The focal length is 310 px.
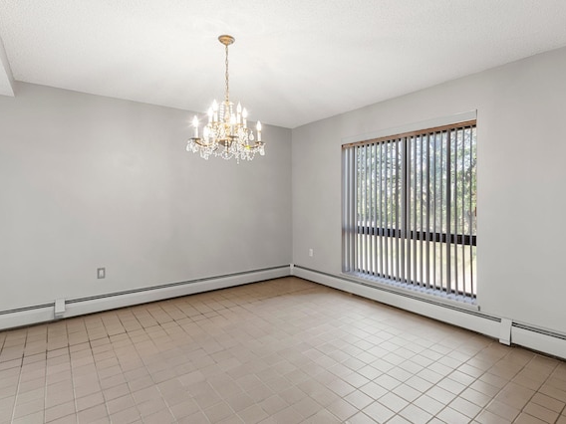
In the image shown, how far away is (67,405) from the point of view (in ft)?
7.00

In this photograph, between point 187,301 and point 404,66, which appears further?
point 187,301

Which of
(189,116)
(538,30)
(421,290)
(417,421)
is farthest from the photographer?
(189,116)

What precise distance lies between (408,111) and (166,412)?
3791 millimetres

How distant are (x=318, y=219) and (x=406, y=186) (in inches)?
65.3

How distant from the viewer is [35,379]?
2.46 m

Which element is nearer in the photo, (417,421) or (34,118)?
(417,421)

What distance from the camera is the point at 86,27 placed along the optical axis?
240 cm

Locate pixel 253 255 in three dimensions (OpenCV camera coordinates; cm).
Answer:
(-48, 72, 521)

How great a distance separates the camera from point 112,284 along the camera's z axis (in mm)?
3996

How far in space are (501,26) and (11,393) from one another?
447 centimetres

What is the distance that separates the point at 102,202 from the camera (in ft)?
12.8

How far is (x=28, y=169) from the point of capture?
11.5 feet

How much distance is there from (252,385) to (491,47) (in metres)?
3.37

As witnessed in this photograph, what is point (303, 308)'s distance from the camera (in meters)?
3.97

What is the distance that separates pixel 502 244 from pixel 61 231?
473 centimetres

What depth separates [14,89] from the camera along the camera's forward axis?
3356mm

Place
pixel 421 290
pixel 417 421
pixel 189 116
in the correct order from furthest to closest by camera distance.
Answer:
pixel 189 116
pixel 421 290
pixel 417 421

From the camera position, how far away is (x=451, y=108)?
131 inches

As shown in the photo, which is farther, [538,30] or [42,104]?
[42,104]

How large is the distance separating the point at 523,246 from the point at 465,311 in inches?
34.6

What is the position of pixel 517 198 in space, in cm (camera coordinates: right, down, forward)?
(220, -13, 286)

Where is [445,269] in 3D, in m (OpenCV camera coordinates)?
(1.84, 0.65, 3.48)
